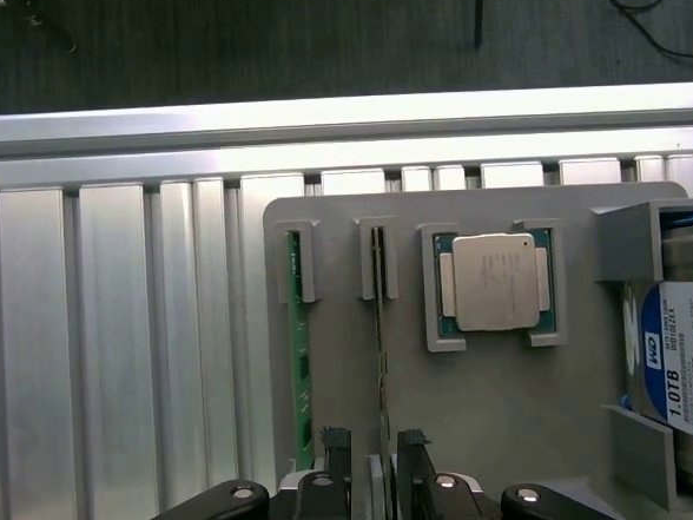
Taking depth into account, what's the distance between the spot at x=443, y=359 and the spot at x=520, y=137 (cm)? around 12 centimetres
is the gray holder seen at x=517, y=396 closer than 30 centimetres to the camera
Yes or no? yes
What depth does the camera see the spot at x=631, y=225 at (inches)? around 8 inches
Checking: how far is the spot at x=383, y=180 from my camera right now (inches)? around 9 inches
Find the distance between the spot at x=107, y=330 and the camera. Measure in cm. around 23 centimetres
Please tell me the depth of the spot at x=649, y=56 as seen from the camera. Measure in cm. around 111 centimetres
